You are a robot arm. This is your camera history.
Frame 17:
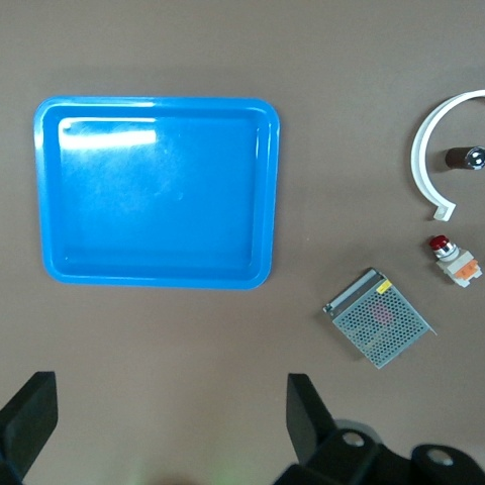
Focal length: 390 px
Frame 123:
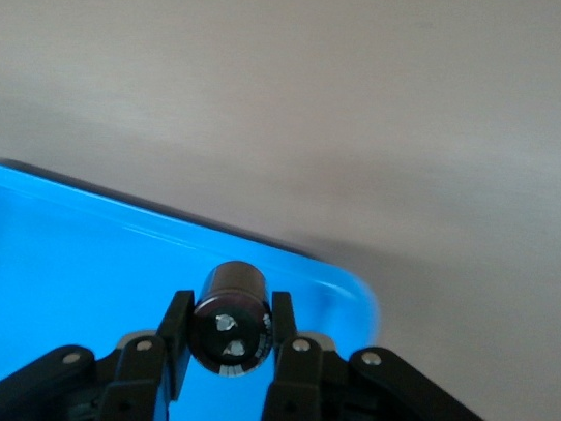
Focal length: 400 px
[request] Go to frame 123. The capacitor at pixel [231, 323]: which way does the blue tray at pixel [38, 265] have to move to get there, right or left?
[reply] Right
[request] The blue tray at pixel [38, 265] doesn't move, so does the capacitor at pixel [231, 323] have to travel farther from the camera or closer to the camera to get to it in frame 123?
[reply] Farther
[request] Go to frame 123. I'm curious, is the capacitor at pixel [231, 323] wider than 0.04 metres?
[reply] No
